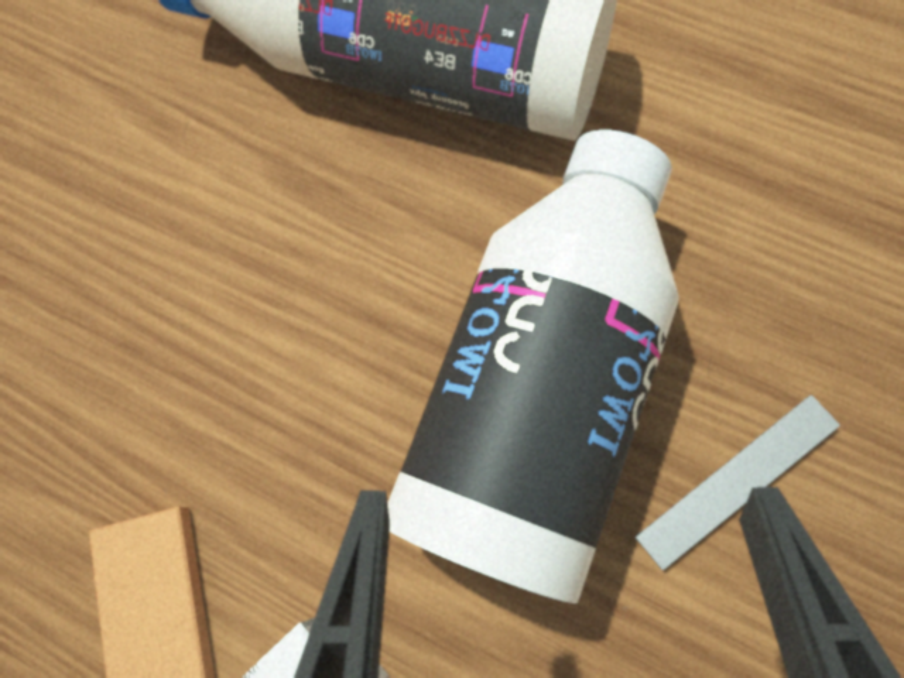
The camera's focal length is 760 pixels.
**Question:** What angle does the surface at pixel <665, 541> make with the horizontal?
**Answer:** 0 deg

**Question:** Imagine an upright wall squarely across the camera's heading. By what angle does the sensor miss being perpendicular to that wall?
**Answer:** 16 deg

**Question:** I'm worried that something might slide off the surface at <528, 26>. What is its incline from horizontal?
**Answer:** 21 deg

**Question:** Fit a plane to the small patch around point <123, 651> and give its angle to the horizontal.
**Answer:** 0 deg

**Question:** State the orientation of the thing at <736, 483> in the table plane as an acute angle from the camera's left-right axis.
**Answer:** 38 deg

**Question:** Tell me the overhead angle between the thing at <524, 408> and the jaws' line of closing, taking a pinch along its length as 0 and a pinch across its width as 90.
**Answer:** 69 deg

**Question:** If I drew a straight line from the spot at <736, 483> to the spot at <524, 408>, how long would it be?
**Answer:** 8.4 cm

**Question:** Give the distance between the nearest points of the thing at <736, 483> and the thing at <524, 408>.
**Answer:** 1.9 cm

